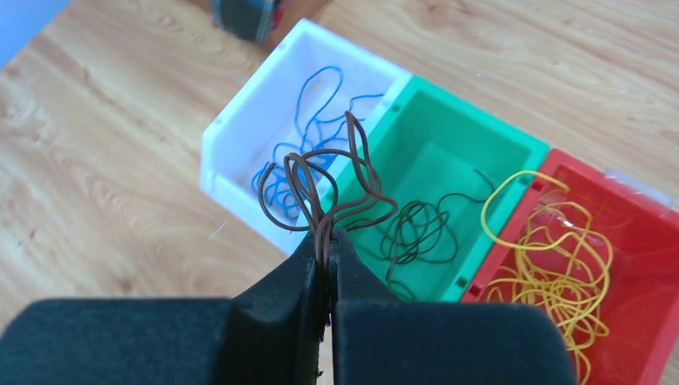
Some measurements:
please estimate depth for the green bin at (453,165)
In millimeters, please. Approx. 355 mm
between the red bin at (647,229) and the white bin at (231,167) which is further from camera The white bin
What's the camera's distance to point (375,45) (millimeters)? Approx. 414 mm
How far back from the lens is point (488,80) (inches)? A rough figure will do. Approx. 15 in
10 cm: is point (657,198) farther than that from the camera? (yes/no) Yes
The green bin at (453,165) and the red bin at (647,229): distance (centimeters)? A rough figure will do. Approx. 16 cm
